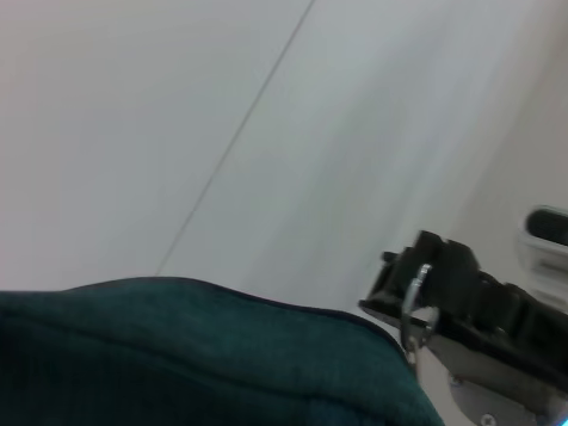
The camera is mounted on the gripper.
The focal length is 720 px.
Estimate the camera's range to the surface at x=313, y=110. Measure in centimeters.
88.1
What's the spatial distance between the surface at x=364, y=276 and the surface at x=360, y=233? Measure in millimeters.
155
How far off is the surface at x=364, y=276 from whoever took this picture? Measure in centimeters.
136.3
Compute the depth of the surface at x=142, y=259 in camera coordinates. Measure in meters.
0.722
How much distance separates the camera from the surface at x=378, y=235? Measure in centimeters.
132.4
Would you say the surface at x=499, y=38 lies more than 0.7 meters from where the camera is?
Yes
